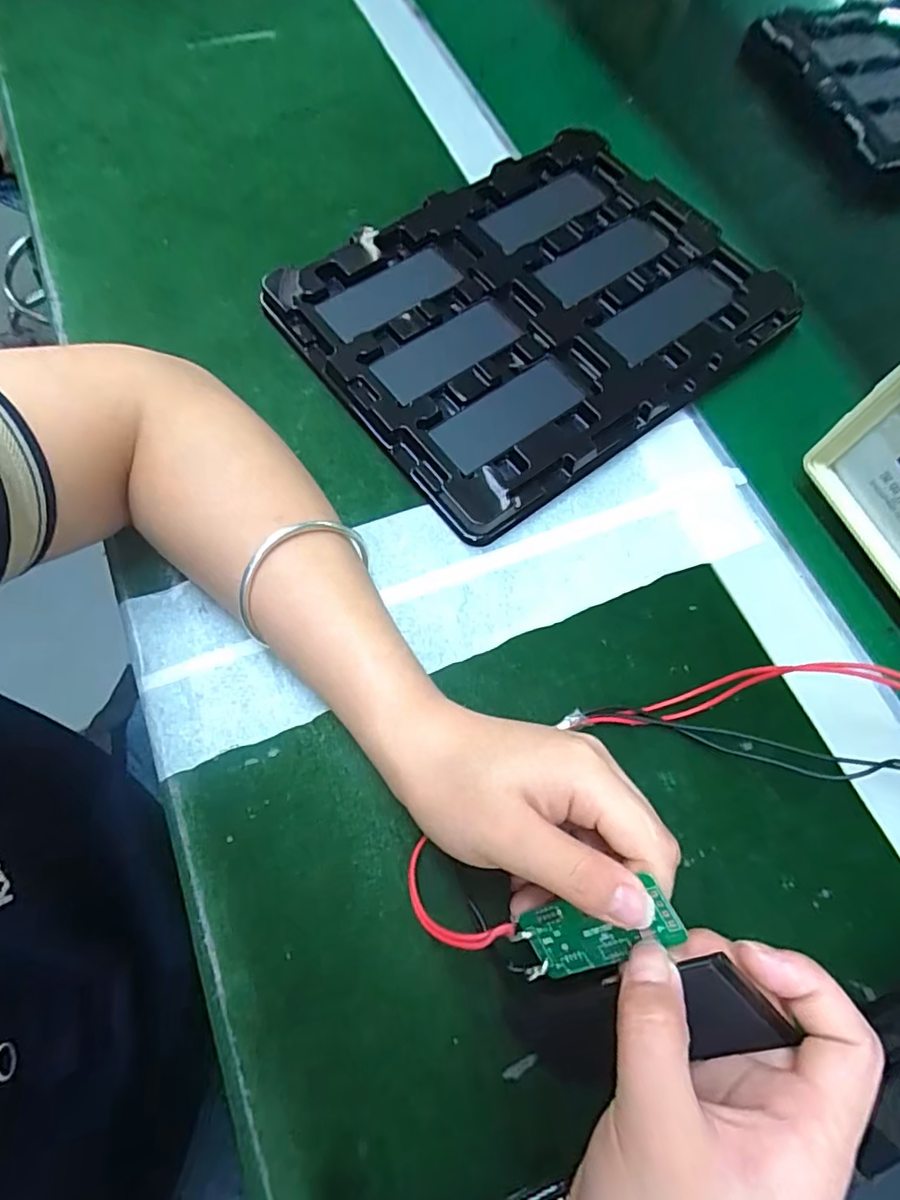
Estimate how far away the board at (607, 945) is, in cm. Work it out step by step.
Edge pixels: (525, 972), (683, 925)
Actual size ≈ 5.7 cm
Size in the image = √((683 − 525)² + (972 − 925)²) = 165 px
Focal length ≈ 560 px
Distance = focal length × actual size ÷ size in the image = 560 × 5.7 ÷ 165 = 19.3 cm
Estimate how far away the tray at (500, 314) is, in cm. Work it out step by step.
Edge pixels: (356, 420), (681, 198)
Actual size ≈ 25.3 cm
Size in the image = √((681 − 356)² + (420 − 198)²) = 394 px
Distance = focal length × actual size ÷ size in the image = 560 × 25.3 ÷ 394 = 36.0 cm
